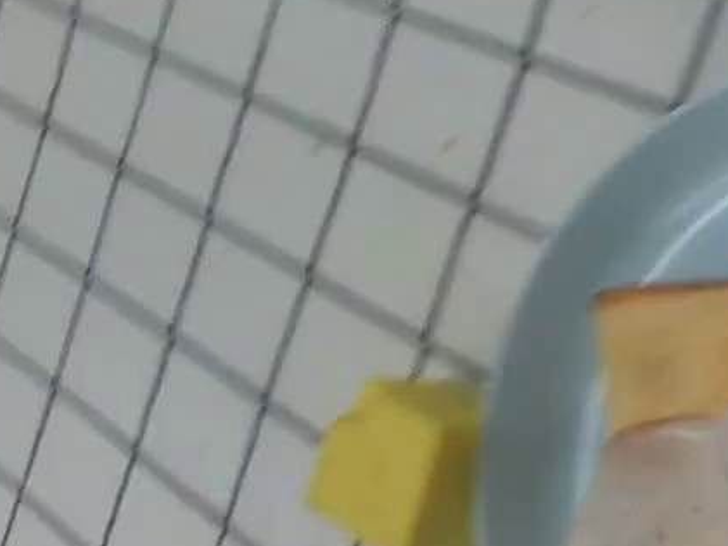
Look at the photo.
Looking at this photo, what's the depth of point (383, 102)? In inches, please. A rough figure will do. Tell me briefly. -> Roughly 17 inches.
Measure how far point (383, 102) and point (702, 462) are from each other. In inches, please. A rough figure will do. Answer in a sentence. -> It's about 11 inches.
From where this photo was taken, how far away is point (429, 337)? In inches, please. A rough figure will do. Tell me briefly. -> Somewhere near 16 inches.
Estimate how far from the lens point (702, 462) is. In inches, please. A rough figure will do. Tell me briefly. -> Estimated at 6 inches.
